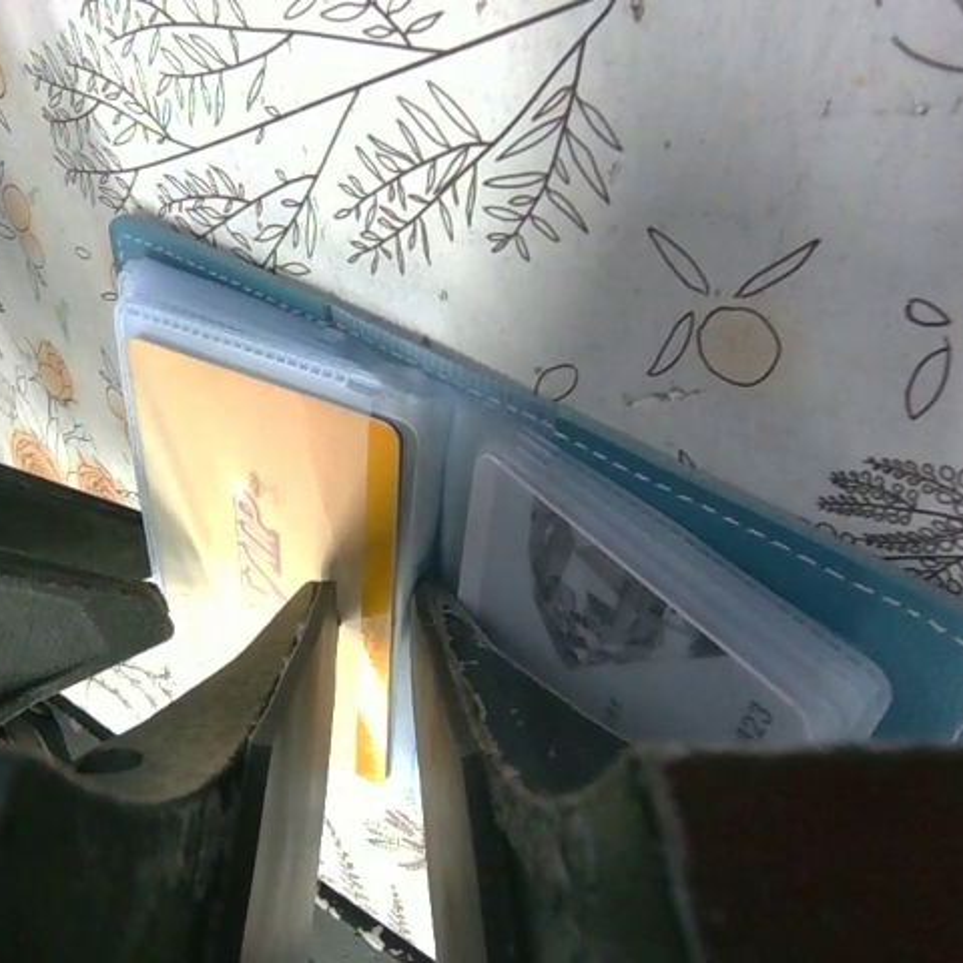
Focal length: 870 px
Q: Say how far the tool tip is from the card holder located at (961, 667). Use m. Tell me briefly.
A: About 0.085 m from the card holder located at (961, 667).
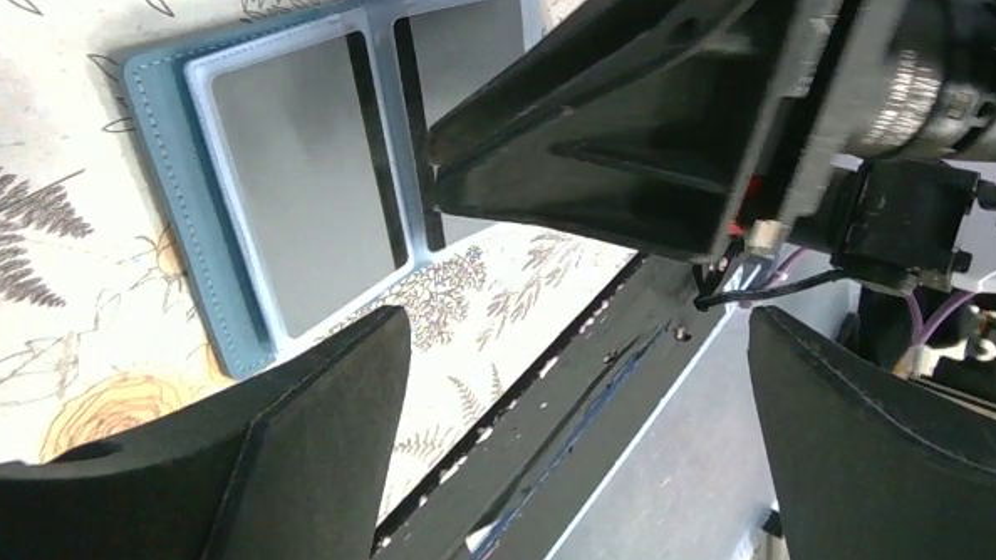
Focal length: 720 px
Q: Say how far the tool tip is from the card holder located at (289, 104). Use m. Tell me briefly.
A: About 0.116 m from the card holder.
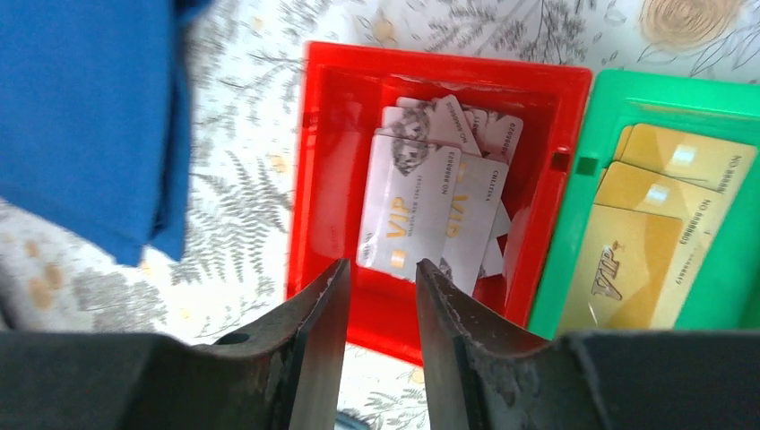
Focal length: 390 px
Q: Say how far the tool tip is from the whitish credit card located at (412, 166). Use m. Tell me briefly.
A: About 0.100 m from the whitish credit card located at (412, 166).
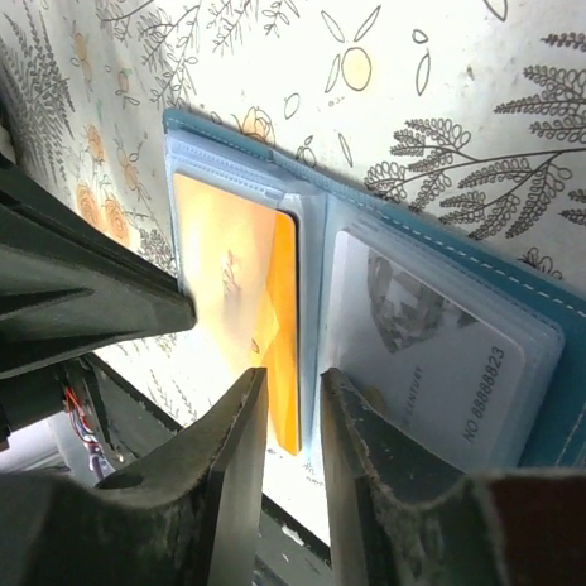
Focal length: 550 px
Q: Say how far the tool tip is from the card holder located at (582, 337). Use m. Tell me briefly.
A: About 0.075 m from the card holder located at (582, 337).
